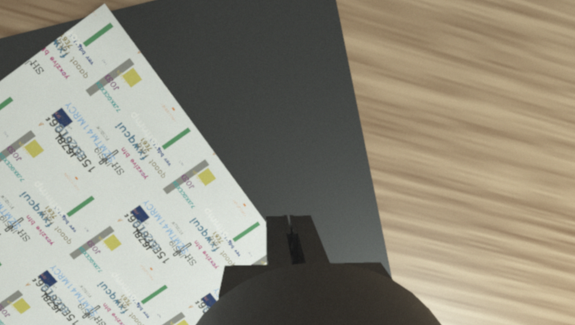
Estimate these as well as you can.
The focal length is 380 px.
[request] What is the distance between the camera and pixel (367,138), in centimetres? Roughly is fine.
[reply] 24
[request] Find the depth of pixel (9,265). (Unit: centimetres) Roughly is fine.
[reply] 23
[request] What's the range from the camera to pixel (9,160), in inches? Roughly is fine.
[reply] 9
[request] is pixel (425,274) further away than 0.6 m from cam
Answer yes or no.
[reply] No.
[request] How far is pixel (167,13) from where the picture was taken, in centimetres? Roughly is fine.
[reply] 21
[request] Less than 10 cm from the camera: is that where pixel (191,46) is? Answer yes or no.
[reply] No.
